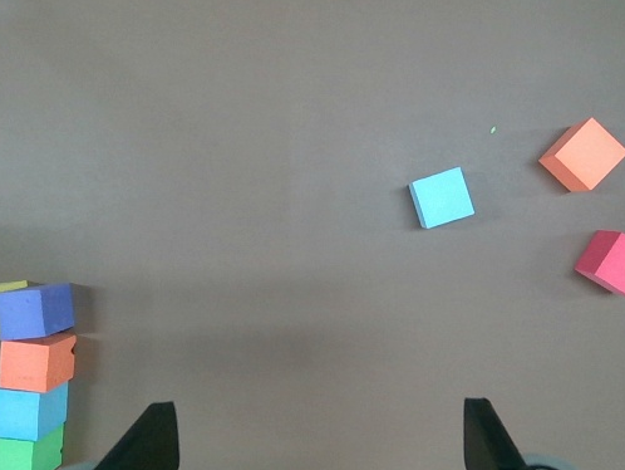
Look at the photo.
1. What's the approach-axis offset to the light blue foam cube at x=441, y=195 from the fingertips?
41.3 centimetres
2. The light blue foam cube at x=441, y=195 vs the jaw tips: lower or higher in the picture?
higher
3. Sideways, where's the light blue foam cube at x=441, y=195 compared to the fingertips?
right by 11.7 centimetres
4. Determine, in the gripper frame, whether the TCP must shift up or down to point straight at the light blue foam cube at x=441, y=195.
up
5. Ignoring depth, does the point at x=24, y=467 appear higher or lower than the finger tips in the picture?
lower
